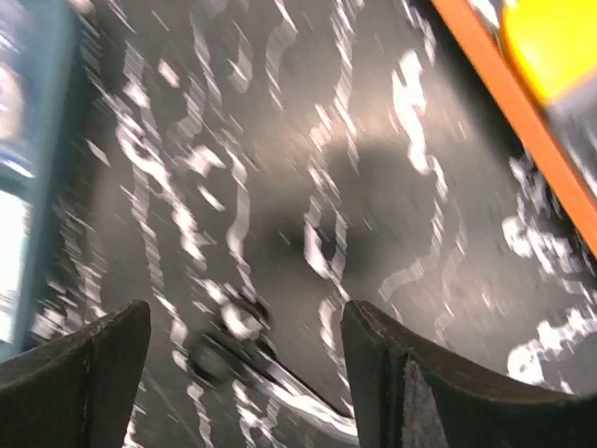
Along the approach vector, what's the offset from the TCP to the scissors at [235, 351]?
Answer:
approximately 3.8 cm
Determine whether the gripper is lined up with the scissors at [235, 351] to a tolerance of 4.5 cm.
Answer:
no
